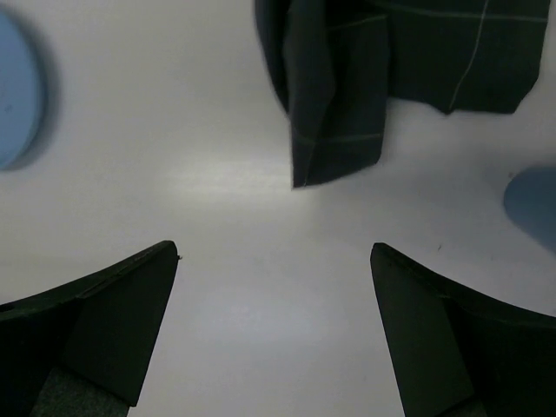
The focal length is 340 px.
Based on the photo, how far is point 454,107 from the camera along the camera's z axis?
30.2 cm

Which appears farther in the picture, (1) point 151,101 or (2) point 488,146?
(1) point 151,101

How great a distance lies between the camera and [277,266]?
36.4cm

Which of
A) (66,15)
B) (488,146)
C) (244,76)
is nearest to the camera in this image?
(488,146)

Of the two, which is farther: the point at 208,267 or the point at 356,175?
the point at 208,267

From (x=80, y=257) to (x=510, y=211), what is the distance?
476mm

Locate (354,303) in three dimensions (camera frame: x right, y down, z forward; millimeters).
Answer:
(70, 101, 351)

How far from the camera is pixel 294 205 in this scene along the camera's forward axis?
353mm

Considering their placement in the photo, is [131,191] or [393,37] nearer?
[393,37]

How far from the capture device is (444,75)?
0.28 meters

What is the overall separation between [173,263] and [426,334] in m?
0.10

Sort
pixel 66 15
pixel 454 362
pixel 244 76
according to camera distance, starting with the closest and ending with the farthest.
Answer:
pixel 454 362 → pixel 244 76 → pixel 66 15

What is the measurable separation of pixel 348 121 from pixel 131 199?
0.865ft

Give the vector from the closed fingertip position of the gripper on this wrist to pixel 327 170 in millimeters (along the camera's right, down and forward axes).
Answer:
(42, -50, 149)

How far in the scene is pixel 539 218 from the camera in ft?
0.86

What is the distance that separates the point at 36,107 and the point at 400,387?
0.47 metres

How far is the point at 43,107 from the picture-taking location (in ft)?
1.31

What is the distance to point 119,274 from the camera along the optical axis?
0.334ft

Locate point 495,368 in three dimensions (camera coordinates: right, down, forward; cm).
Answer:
(3.8, 3.0, 6.1)

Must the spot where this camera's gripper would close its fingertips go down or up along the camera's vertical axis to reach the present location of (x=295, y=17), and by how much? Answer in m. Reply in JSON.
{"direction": "up", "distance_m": 0.142}

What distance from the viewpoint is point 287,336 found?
0.37m

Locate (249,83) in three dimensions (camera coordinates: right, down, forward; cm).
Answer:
(-3.7, -12.5, 34.7)

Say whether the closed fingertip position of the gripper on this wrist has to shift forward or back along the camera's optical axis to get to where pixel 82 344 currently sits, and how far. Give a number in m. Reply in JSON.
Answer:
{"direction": "back", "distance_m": 0.067}

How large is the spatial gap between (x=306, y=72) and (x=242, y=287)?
23.9cm

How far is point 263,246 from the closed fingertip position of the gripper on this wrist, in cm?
21.8

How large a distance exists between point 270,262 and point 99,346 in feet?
0.92

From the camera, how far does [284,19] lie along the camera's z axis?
0.24 metres
